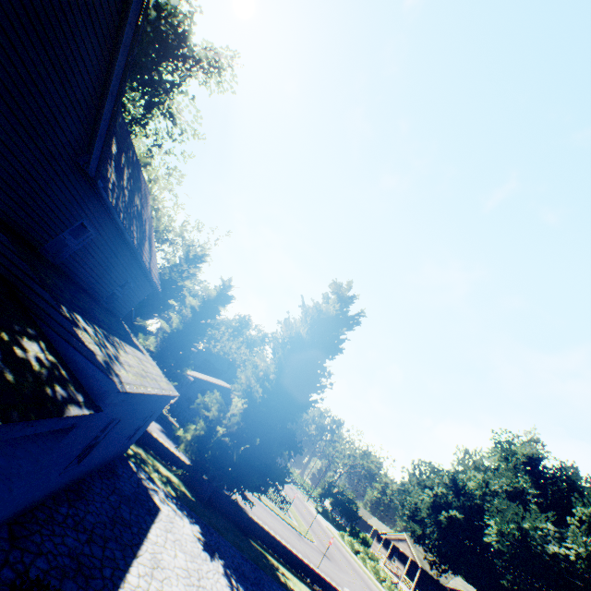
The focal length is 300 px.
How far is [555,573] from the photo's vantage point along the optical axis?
80.7ft

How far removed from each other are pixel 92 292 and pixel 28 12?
9353mm

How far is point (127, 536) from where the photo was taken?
29.3ft

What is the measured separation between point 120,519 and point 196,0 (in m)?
36.4

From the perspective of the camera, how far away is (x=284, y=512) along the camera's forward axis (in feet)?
94.4

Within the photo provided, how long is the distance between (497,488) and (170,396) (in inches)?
1493

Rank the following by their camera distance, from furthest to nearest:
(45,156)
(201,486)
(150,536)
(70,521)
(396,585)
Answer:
1. (396,585)
2. (201,486)
3. (150,536)
4. (70,521)
5. (45,156)

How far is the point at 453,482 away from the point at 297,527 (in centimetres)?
1816

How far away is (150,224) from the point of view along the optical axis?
691 inches

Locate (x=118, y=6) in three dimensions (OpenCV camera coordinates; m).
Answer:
(-3.71, -6.08, 6.21)

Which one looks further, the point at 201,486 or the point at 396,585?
the point at 396,585

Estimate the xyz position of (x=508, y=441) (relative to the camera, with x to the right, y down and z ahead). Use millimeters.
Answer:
(26066, 17924, 36188)

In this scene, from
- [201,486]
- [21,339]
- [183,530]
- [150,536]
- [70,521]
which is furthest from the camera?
[201,486]

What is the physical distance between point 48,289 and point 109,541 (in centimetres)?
707

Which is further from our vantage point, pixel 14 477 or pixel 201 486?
pixel 201 486

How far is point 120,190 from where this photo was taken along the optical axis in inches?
428

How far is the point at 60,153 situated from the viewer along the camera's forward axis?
7285 millimetres

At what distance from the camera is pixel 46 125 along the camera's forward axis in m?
6.60

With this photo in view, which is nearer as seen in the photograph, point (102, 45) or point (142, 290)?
point (102, 45)

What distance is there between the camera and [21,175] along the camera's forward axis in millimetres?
6887

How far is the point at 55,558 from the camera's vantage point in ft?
21.2

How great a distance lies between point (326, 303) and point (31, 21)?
17.7 metres

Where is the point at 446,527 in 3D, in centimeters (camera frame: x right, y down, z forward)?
(1587, 2441, 3106)
